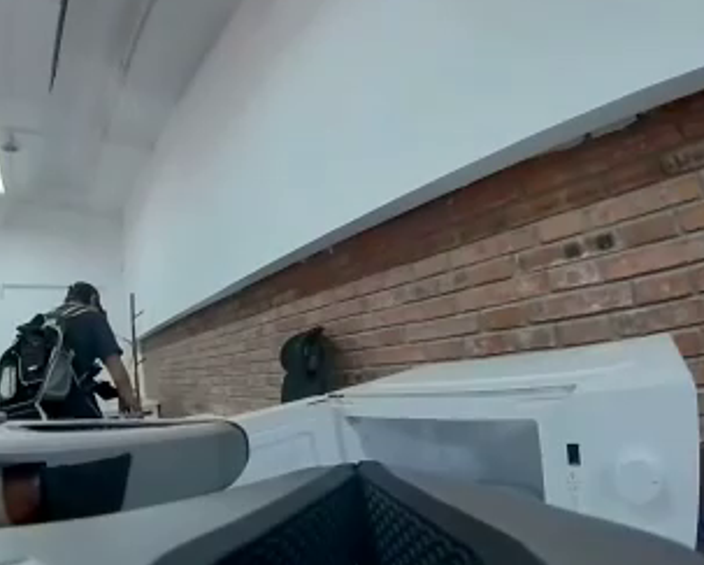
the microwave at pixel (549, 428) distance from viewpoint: 0.3 m
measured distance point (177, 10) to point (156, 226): 1.6 m
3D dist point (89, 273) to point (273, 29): 3.6 m
